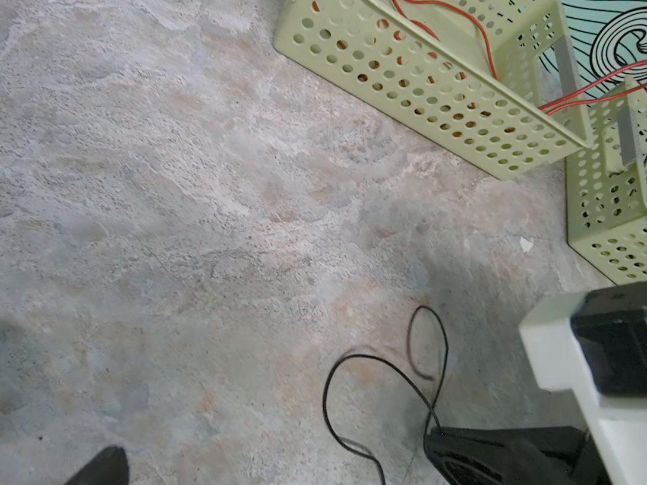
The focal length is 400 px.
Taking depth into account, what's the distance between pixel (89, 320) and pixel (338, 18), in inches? roughly 9.5 inches
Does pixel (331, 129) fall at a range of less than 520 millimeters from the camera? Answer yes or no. yes
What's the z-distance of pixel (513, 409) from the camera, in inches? roughly 12.7 inches
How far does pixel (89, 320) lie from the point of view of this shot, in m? roughly 0.196 meters
